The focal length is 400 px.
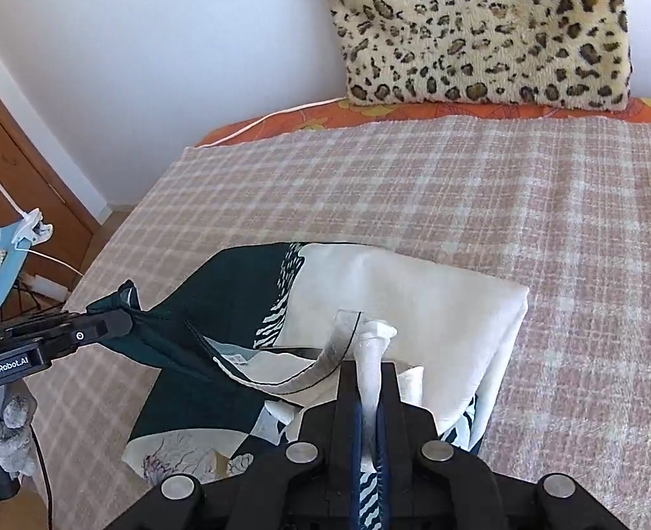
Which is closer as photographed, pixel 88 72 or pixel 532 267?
pixel 532 267

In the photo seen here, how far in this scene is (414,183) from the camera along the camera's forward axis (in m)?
0.36

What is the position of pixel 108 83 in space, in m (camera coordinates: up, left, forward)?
(0.525, 0.638, 0.942)

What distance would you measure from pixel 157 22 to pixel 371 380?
877 mm

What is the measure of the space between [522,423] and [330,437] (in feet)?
0.51

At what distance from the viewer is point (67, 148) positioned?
4.858ft

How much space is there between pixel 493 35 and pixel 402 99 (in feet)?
0.48

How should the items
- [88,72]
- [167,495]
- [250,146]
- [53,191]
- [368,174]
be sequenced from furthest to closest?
[53,191]
[88,72]
[250,146]
[368,174]
[167,495]

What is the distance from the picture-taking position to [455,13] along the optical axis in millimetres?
366

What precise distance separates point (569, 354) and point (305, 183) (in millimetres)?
320

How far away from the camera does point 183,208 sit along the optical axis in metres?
0.54

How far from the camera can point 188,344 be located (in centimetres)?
25.7

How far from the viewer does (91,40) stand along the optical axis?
816 mm

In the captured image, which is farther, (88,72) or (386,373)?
(88,72)

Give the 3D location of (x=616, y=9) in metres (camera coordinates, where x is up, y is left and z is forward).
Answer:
(0.259, -0.278, 0.250)

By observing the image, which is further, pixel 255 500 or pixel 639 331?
pixel 639 331

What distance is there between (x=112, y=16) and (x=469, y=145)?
893mm

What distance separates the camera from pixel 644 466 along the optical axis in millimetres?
138

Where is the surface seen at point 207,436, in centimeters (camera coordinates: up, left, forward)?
(-12.7, 9.1, 26.9)

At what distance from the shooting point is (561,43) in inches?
12.06

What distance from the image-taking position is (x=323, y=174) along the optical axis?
1.412 feet

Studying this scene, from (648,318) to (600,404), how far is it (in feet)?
0.22

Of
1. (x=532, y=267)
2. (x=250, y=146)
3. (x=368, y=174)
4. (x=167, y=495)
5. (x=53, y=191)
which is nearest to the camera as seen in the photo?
(x=167, y=495)
